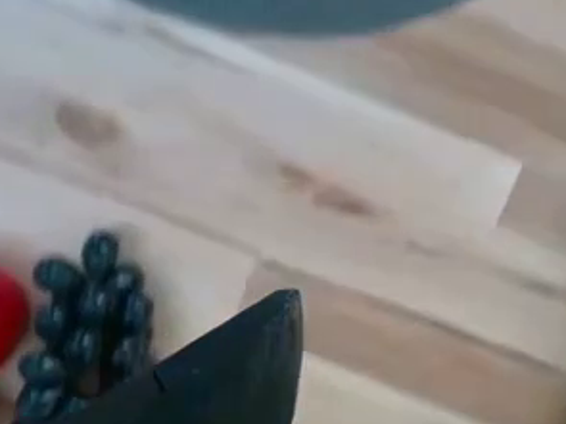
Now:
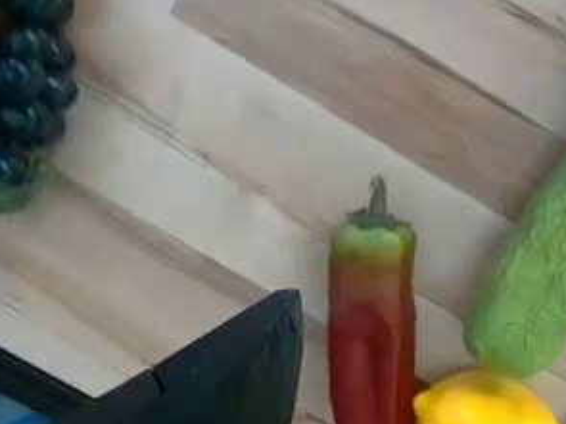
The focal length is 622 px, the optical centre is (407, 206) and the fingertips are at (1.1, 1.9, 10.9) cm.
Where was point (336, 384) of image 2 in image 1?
out of view
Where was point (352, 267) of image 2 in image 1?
out of view
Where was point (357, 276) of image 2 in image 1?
out of view
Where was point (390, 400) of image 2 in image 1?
out of view
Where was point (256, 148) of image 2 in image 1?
[319, 418]
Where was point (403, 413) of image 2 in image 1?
out of view
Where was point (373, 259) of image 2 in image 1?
out of view
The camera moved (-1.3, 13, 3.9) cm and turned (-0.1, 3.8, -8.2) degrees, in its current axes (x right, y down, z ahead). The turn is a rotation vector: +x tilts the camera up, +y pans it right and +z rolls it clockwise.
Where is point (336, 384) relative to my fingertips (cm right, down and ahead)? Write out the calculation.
In image 1: out of view, so can't triangulate
Depth ≈ 27.1 cm
Right of the camera = (x - centre x) · depth / focal length = (336 - 407) · 27.1 / 622 = -3.1 cm
Down from the camera = (y - centre y) · depth / focal length = (384 - 206) · 27.1 / 622 = 7.8 cm
From the fingertips = (right, down, depth) - fingertips = (-3.1, 7.8, 27.1) - (1.1, 1.9, 10.9) = (-4.2, 5.9, 16.2) cm
Would closing now pinch that exact spot? no
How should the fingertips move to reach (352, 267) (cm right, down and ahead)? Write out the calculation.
In image 1: out of view, so can't triangulate
Depth ≈ 25.7 cm
Right of the camera = (x - centre x) · depth / focal length = (352 - 407) · 25.7 / 622 = -2.3 cm
Down from the camera = (y - centre y) · depth / focal length = (267 - 206) · 25.7 / 622 = 2.5 cm
From the fingertips = (right, down, depth) - fingertips = (-2.3, 2.5, 25.7) - (1.1, 1.9, 10.9) = (-3.4, 0.6, 14.8) cm
Would closing now pinch that exact spot? no
